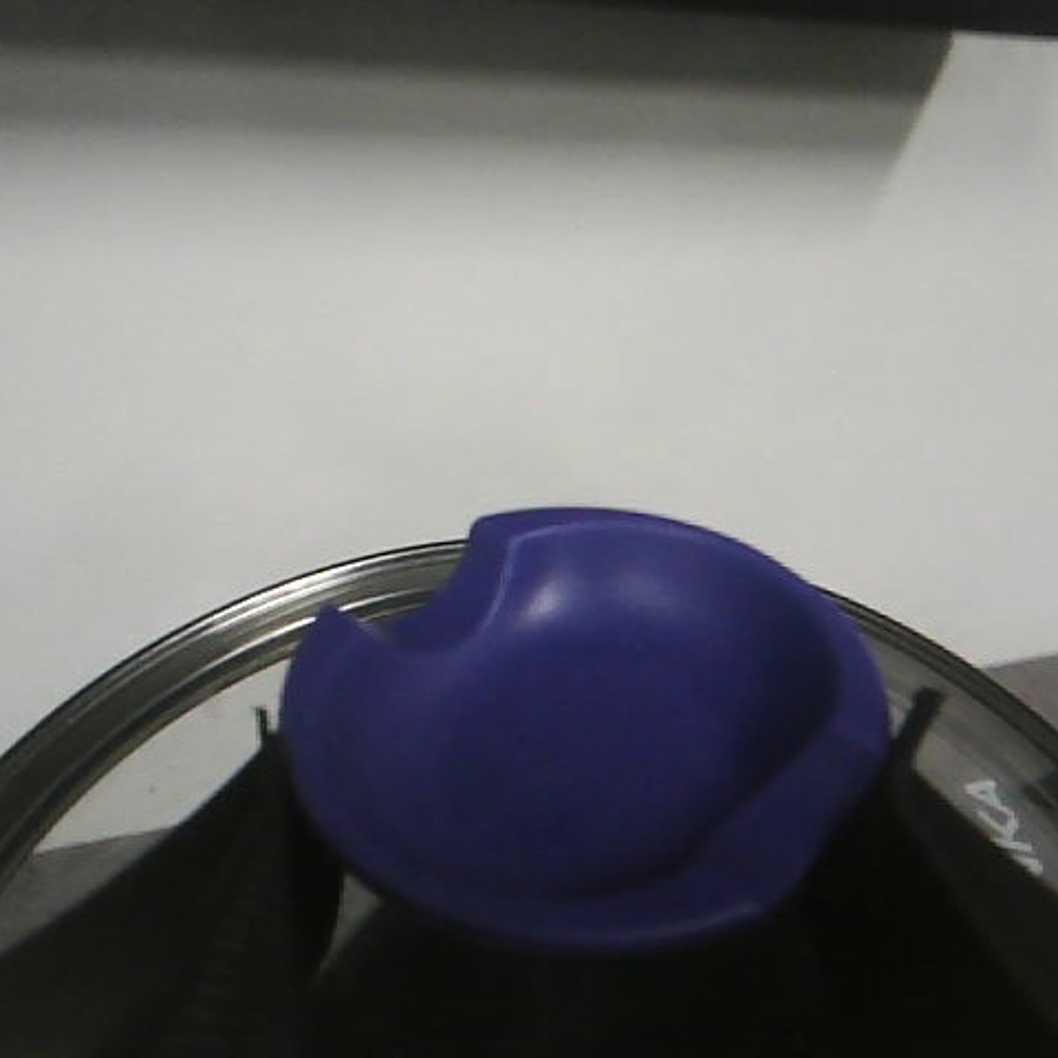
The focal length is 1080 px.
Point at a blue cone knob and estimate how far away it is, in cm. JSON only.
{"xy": [600, 750], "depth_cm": 11.7}
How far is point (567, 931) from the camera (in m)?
0.088
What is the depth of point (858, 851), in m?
0.102
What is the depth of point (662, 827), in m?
0.111
